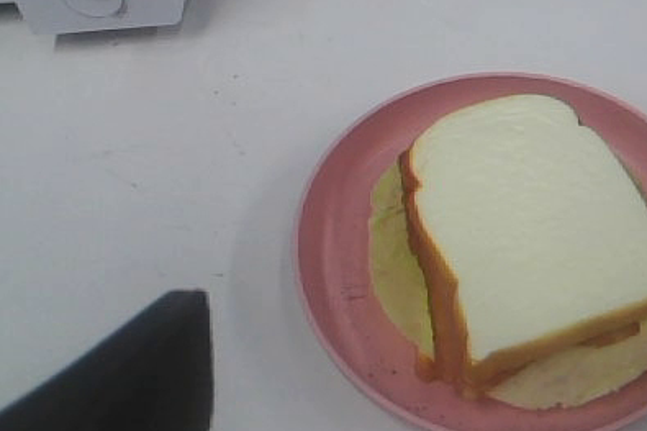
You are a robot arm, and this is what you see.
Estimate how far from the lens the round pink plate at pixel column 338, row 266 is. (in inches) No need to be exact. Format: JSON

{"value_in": 16}

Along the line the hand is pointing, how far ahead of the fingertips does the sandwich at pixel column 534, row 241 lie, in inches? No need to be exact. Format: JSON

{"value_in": 9}

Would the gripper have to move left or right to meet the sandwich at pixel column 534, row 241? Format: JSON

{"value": "right"}

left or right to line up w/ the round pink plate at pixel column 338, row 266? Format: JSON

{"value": "left"}

